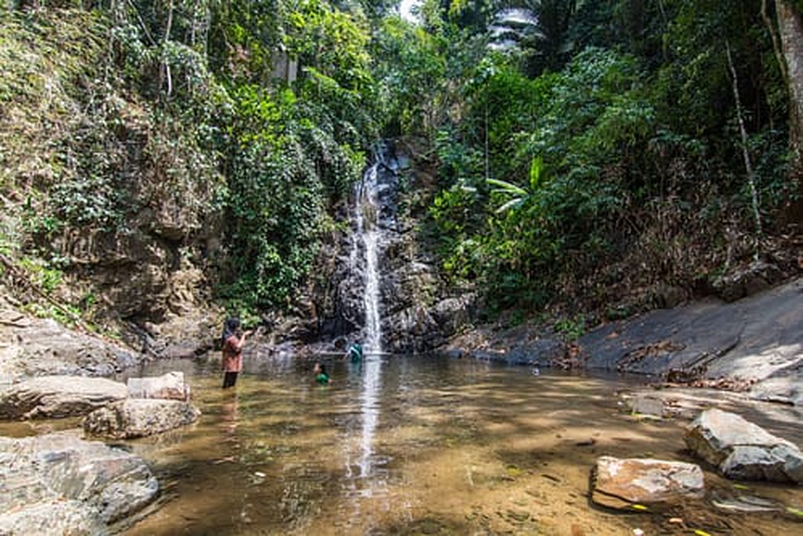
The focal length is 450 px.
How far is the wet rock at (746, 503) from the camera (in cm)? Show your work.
Edges: (711, 502), (779, 505)
Real size: about 33.1 cm
Size in pixels = sqrt((779 - 711)^2 + (505 - 502)^2) = 68 px
Distance = focal length * real size / size in pixels = 450 * 33.1 / 68 = 219.0 cm
